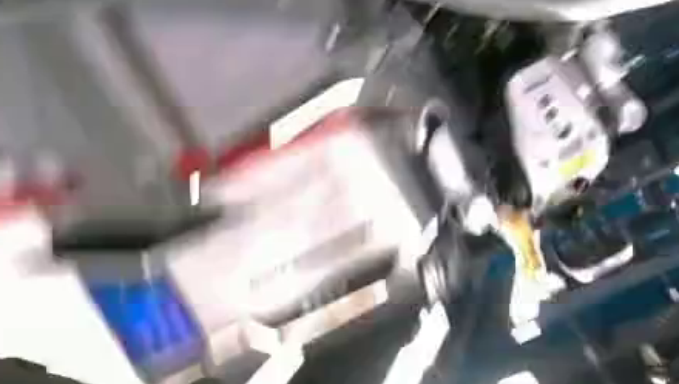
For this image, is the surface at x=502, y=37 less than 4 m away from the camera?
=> yes
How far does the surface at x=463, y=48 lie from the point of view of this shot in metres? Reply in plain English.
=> Maybe 1.97 m.
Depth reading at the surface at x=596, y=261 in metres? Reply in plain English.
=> I'd estimate 1.98 m.
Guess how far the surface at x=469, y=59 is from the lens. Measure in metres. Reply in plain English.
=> The surface at x=469, y=59 sits about 1.97 m away.
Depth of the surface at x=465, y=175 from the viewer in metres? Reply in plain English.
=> Maybe 1.87 m.
